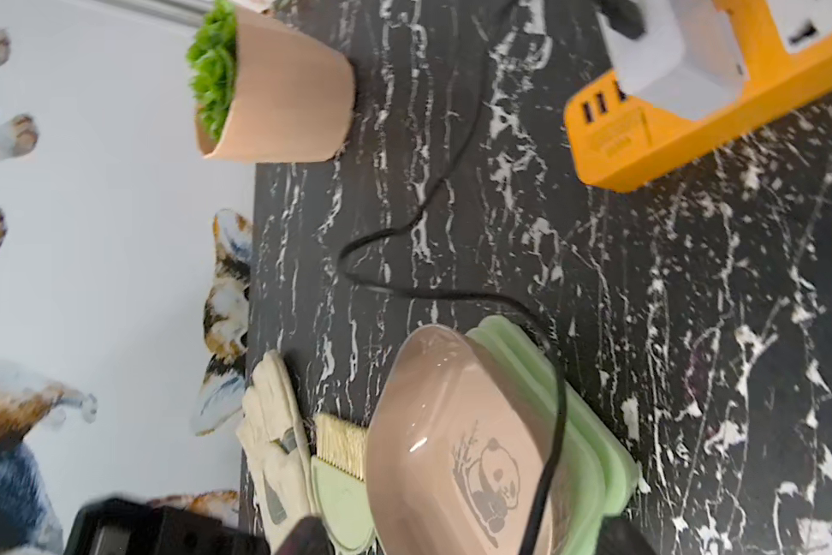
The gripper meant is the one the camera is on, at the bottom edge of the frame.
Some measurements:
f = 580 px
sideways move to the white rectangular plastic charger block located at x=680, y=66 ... Right: 78 mm.
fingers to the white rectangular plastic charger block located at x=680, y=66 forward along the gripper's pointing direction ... 151 mm.
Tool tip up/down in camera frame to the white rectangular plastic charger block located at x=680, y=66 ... Up.
